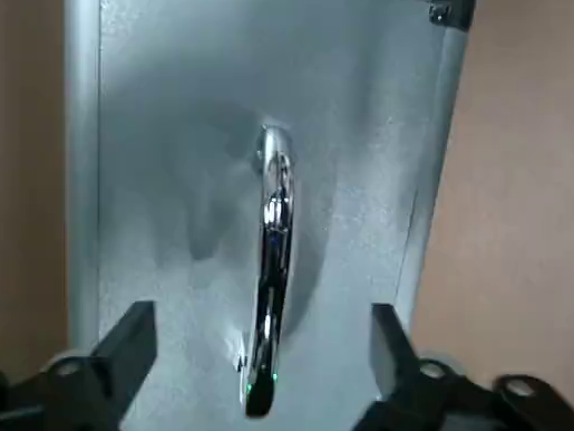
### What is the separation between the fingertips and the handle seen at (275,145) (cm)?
6.1 centimeters.

